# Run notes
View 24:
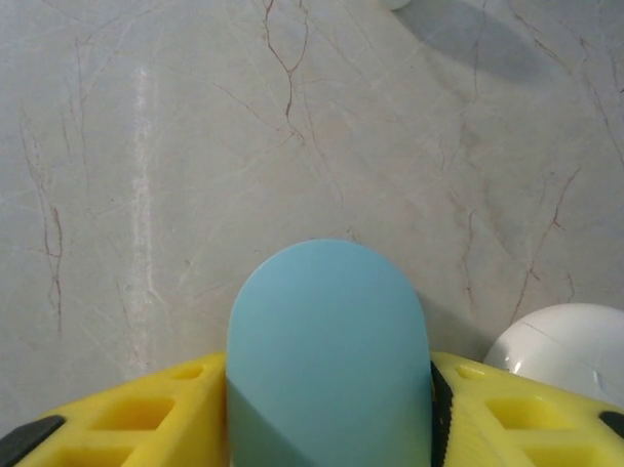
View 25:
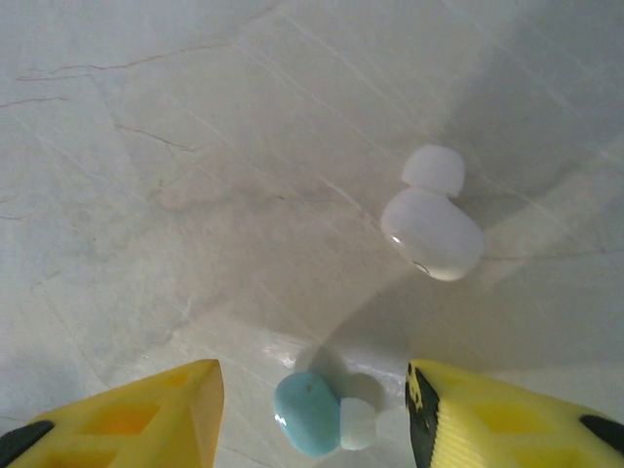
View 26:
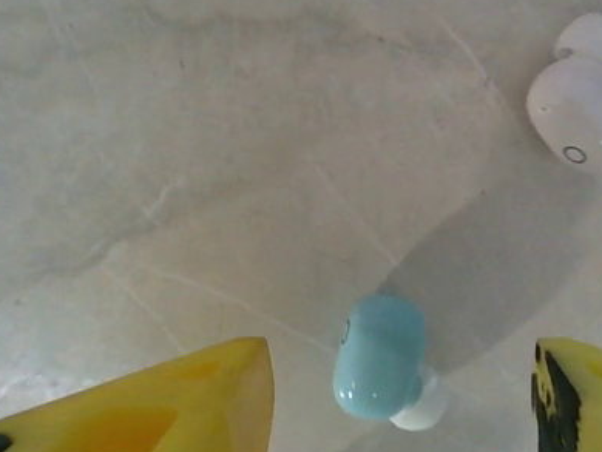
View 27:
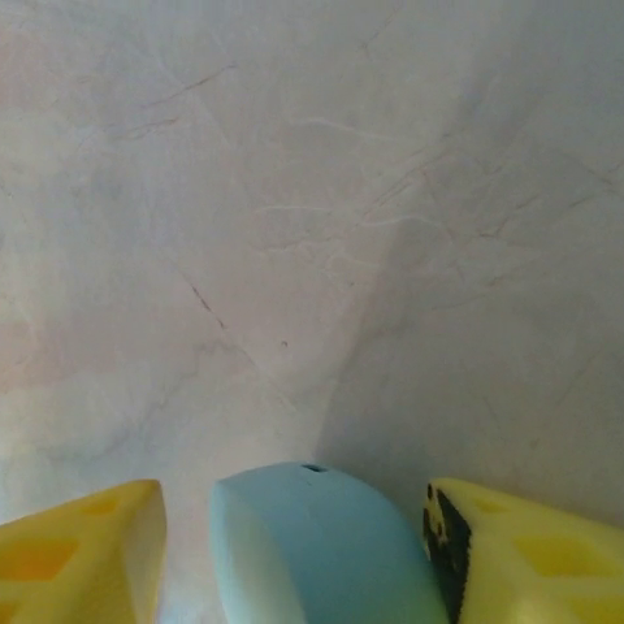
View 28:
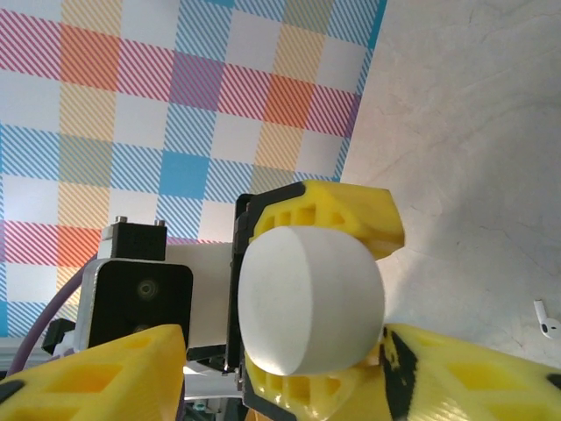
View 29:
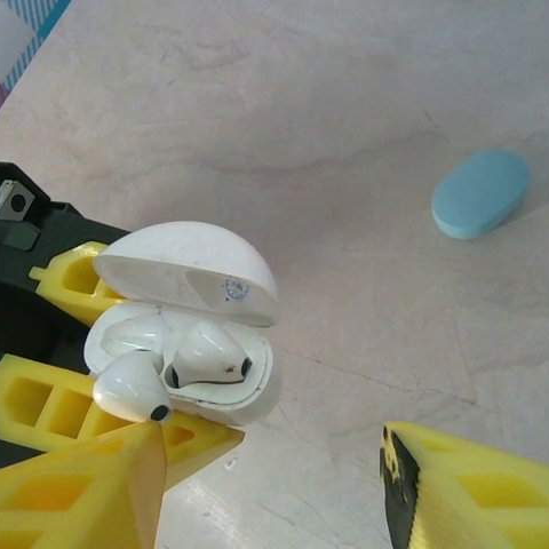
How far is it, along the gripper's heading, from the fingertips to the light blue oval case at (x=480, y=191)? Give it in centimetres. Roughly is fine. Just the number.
20

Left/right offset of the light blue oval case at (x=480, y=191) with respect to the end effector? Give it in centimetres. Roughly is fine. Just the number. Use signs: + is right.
+13

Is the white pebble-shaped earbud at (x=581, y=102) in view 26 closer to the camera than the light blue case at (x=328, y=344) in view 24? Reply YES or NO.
NO.

